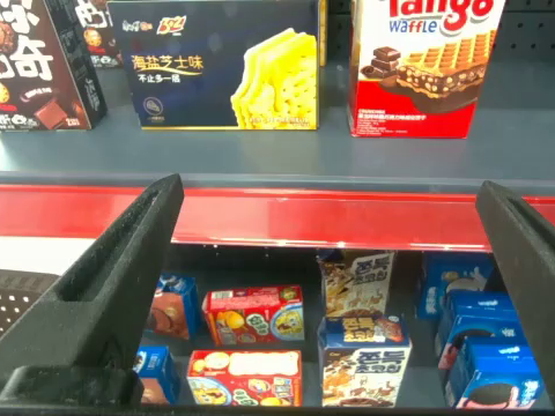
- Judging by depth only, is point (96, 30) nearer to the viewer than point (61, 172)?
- nope
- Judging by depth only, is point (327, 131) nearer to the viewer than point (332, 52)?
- yep
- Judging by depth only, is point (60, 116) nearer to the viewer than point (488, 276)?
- yep
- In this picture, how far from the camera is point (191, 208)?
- 26.2 centimeters
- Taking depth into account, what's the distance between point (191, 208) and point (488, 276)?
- 44.0 centimeters
